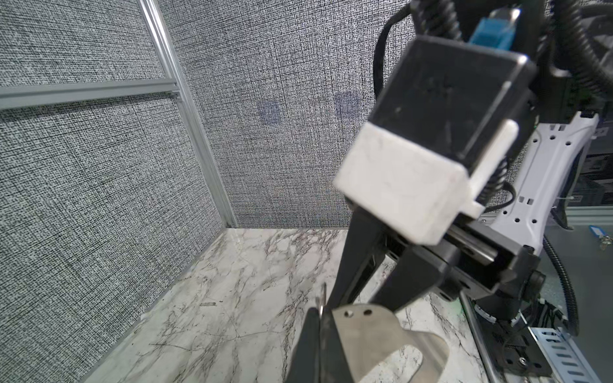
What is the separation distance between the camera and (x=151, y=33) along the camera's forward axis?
632mm

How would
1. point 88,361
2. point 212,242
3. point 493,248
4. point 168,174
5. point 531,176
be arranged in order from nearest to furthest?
point 493,248
point 531,176
point 88,361
point 168,174
point 212,242

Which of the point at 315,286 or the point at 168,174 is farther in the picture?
the point at 168,174

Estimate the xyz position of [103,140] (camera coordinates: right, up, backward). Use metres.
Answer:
(-0.462, 0.108, -0.529)

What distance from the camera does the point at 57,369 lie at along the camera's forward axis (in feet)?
1.440

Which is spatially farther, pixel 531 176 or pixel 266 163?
pixel 266 163

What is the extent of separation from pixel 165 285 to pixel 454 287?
0.718 metres

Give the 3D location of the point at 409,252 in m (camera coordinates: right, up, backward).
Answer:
(0.055, -0.030, -0.113)

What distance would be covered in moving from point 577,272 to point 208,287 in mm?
834

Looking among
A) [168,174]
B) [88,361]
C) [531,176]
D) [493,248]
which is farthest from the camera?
[168,174]

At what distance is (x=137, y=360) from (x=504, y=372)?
0.655 m

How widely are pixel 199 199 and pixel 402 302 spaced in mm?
785

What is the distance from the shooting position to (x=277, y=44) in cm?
58.1

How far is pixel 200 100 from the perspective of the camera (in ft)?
2.347

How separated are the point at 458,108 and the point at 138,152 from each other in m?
0.728

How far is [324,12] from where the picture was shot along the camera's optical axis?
521mm

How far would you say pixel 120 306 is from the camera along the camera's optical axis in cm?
53.9

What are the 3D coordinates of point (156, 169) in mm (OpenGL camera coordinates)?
(-420, 56, -642)

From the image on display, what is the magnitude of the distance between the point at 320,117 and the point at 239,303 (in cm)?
49.8

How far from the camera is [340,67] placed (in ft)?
1.840

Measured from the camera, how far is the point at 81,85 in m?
0.474

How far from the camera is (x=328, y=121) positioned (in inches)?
24.78

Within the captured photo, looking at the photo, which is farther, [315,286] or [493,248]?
[315,286]
